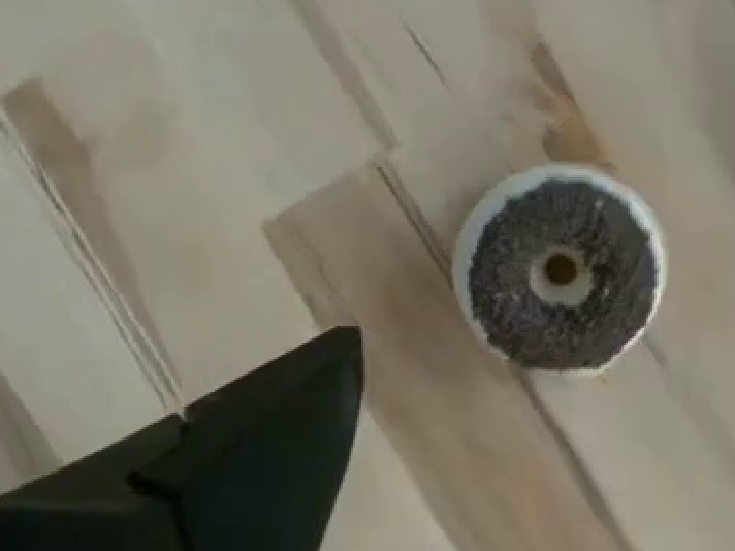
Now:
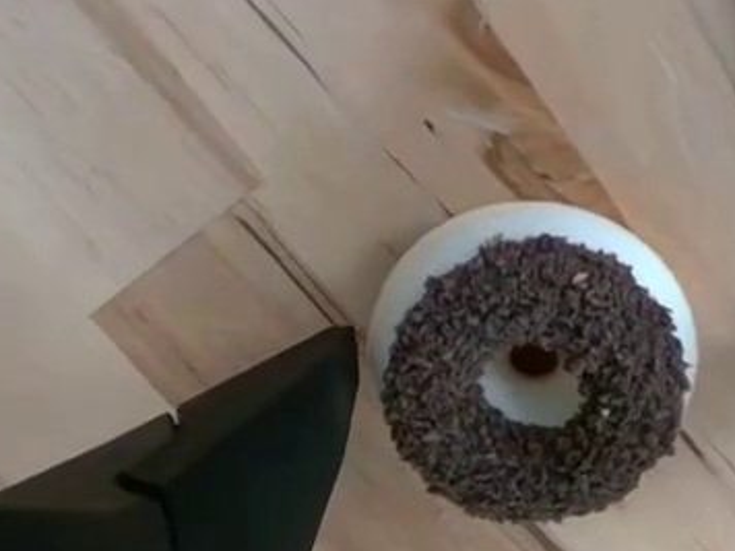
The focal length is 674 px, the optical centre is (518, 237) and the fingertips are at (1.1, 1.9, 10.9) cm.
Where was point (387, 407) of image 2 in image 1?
[471, 278]
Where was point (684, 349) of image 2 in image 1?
[655, 261]
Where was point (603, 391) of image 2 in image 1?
[606, 276]
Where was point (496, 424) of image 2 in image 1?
[535, 297]
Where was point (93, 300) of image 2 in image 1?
[265, 216]
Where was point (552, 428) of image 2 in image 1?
[570, 304]
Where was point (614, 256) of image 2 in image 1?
[617, 194]
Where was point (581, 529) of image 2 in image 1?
[576, 414]
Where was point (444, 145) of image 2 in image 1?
[517, 129]
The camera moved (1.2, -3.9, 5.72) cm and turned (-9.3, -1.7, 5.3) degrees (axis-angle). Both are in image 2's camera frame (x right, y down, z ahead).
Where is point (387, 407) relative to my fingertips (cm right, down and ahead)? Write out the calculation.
Same point in image 1: (471, 278)
Lens distortion: small
With the camera's turn undone = (471, 278) rotated by (9.3, 1.7, -5.3) degrees = (490, 172)
Shift in y = 172 - 407 = -235 px
Pixels from centre = 172 - 237 = -65 px
Depth = (focal length * move down - pixels from centre * move ahead) / shift = (674 * (-3.9) - (-65) * 5.72) / (-235) = (-2628.6 - (-371.8)) / (-235) = -2256.8 / (-235) = 9.6 cm
Right of the camera = (x - centre x) * depth / focal length = (387 - 518) * 9.6 / 674 = -1.9 cm
Down from the camera = (y - centre y) * depth / focal length = (407 - 237) * 9.6 / 674 = 2.4 cm
From the fingertips = (right, down, depth) - fingertips = (-1.9, 2.4, 9.6) - (1.1, 1.9, 10.9) = (-3.0, 0.5, -1.3) cm
Is that point where the fingertips would close? maybe
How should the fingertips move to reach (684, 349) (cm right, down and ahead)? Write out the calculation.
Same point in image 1: (655, 261)
Lens distortion: small
With the camera's turn undone = (655, 261) rotated by (9.3, 1.7, -5.3) degrees = (674, 137)
Shift in y = 137 - 349 = -212 px
Pixels from centre = 137 - 237 = -100 px
Depth = (focal length * move down - pixels from centre * move ahead) / shift = (674 * (-3.9) - (-100) * 5.72) / (-212) = (-2628.6 - (-572)) / (-212) = -2056.6 / (-212) = 9.7 cm
Right of the camera = (x - centre x) * depth / focal length = (684 - 518) * 9.7 / 674 = 2.4 cm
Down from the camera = (y - centre y) * depth / focal length = (349 - 237) * 9.7 / 674 = 1.6 cm
From the fingertips = (right, down, depth) - fingertips = (2.4, 1.6, 9.7) - (1.1, 1.9, 10.9) = (1.3, -0.3, -1.2) cm
Is that point where the fingertips would close? yes
